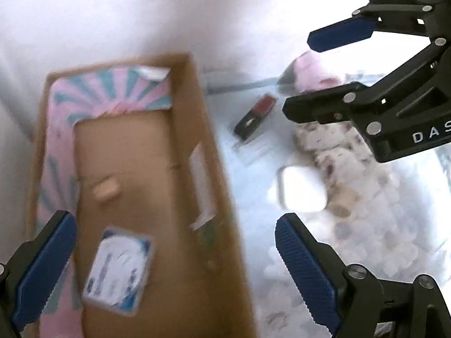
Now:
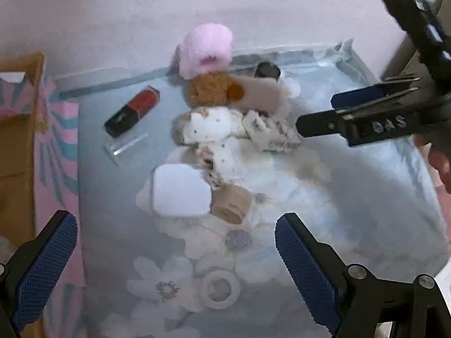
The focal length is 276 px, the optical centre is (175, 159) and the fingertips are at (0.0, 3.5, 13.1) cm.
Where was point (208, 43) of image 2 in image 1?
[327, 65]
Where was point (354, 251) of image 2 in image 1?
[412, 243]
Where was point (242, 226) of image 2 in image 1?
[347, 219]
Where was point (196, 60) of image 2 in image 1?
[315, 79]
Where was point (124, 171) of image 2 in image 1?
[253, 170]
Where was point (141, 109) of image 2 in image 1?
[263, 114]
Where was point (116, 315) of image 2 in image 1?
[255, 297]
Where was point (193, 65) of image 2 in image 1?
[312, 82]
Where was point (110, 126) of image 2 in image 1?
[240, 128]
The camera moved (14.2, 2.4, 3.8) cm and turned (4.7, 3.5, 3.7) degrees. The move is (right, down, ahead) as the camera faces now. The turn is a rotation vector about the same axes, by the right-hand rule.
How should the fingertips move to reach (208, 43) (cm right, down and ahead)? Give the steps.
In image 1: (327, 65)
Lens distortion: too large to triangulate
Depth by eye: about 32.0 cm
Right of the camera: about 4.1 cm
Down from the camera: about -14.5 cm
From the fingertips = (right, down, depth) - fingertips = (4.1, -14.5, 32.0) - (0.0, 3.5, 13.1) = (4.1, -18.0, 18.9) cm
If I closed now, would that point be between the fingertips? no
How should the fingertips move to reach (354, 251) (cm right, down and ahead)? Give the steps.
In image 1: (412, 243)
Lens distortion: too large to triangulate
Depth by eye: about 25.9 cm
Right of the camera: about 20.9 cm
Down from the camera: about 10.7 cm
From the fingertips = (right, down, depth) - fingertips = (20.9, 10.7, 25.9) - (0.0, 3.5, 13.1) = (20.9, 7.2, 12.8) cm
If I closed now, would that point be between the fingertips? no
